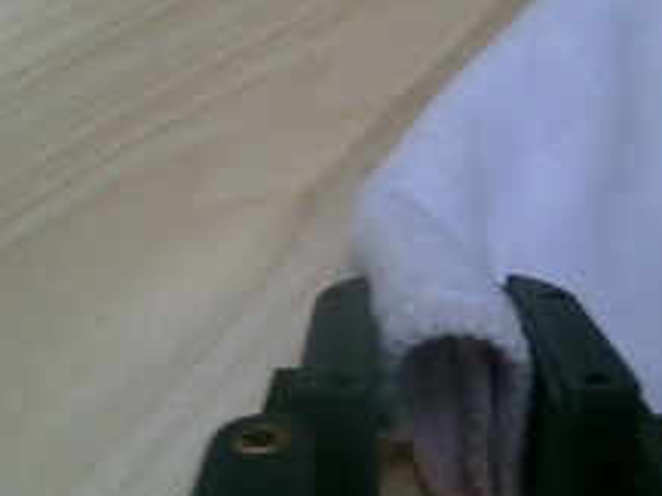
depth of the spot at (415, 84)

15.6cm.

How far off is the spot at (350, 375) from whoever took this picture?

7.6cm.

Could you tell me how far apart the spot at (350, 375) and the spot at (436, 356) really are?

2.0cm.

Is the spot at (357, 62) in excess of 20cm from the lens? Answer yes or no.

No.

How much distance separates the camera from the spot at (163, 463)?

10.3cm.

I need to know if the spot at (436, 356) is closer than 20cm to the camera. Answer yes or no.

Yes.

